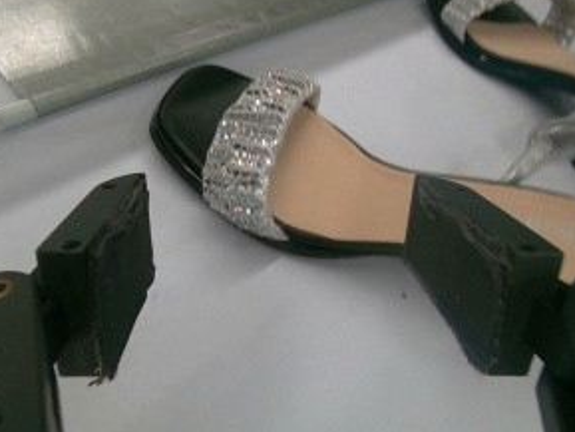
In terms of depth, which comes first from the camera: the point at x=528, y=285 or the point at x=305, y=377? Answer: The point at x=528, y=285.
Find the depth of the point at x=241, y=239. I need it in metres. Answer: The point at x=241, y=239 sits about 0.204 m away.
Please give distance of the point at x=528, y=285 from the point at x=566, y=24. I need it in metres. Answer: I get 0.356 m.
For the point at x=138, y=245 and the point at x=566, y=24, which is farther from the camera? Answer: The point at x=566, y=24 is further.
What's the depth of the point at x=558, y=74 in this frame (metres)? Answer: Depth: 0.300 m.
How far does the point at x=484, y=295 lie from the point of view of this shot (metres)? Answer: 0.084 m from the camera.
